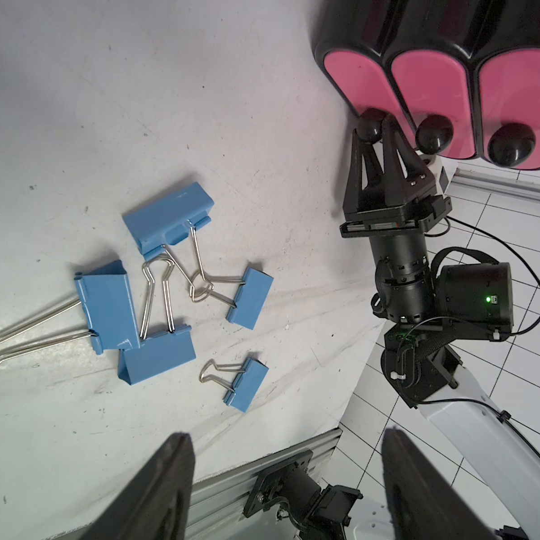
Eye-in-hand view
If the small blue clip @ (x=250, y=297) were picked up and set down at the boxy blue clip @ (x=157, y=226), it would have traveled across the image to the left.
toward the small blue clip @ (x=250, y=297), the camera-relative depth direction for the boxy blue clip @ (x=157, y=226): farther
